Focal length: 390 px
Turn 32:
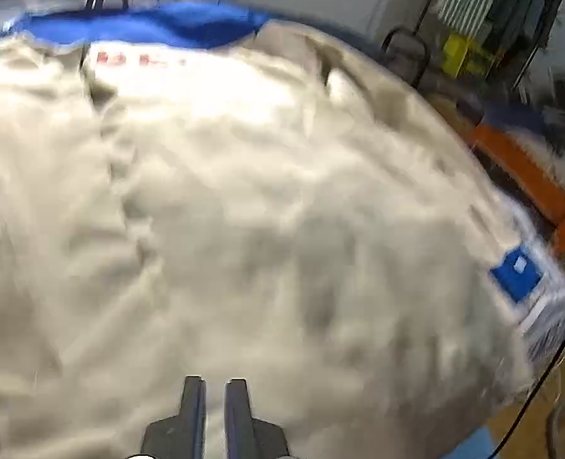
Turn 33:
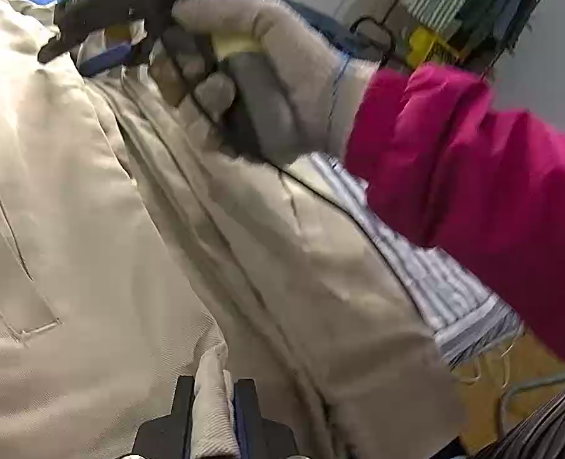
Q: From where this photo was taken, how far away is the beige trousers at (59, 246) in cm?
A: 17.0
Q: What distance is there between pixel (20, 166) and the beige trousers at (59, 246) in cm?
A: 6.3
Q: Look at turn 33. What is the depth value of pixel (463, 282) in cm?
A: 37.7
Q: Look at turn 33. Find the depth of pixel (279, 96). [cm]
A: 19.0
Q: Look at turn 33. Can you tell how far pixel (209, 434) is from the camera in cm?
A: 8.8
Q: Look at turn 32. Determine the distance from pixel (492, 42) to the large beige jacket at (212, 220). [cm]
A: 286.4
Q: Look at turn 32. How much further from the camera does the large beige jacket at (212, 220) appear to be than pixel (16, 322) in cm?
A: 10.8
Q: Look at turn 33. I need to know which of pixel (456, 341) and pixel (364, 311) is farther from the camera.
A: pixel (456, 341)
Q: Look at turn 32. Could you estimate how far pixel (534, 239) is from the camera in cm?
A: 46.9
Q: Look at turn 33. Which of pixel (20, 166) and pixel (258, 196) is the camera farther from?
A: pixel (258, 196)
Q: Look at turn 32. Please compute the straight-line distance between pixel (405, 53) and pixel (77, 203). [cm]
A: 227.2
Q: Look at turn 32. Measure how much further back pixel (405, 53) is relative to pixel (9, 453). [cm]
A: 195.2
